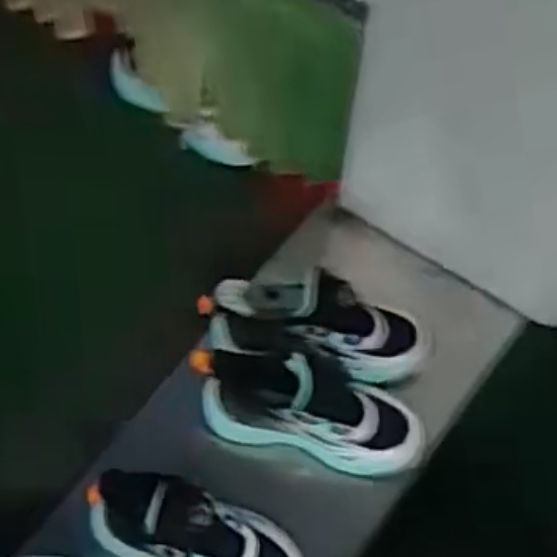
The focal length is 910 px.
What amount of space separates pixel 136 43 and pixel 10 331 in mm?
352

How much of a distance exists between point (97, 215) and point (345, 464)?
374 millimetres

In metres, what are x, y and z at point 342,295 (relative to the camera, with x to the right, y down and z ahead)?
(0.054, 0.014, 0.770)

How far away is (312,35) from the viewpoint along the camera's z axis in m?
0.764

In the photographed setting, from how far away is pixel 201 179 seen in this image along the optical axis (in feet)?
3.127

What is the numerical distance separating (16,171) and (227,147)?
21.7cm

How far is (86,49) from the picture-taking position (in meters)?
1.006

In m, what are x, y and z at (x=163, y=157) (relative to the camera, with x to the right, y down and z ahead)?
(-0.117, -0.122, 0.937)

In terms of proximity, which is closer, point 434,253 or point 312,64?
point 312,64

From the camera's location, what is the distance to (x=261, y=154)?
3.083ft

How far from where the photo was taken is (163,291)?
100.9 centimetres

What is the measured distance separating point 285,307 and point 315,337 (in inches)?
1.49

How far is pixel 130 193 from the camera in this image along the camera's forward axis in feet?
3.071

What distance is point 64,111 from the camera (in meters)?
0.966

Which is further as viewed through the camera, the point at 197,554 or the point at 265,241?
the point at 265,241

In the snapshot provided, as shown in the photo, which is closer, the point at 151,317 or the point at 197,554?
the point at 197,554

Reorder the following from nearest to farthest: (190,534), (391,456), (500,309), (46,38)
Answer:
(190,534) → (391,456) → (500,309) → (46,38)

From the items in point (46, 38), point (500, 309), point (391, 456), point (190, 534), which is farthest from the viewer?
point (46, 38)

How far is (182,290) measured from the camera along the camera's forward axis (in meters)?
1.008

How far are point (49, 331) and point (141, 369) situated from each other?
11.5 centimetres

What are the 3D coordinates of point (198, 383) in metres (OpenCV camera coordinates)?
(-0.071, 0.093, 0.803)

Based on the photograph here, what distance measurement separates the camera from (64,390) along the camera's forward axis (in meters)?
1.073

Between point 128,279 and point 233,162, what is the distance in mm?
173
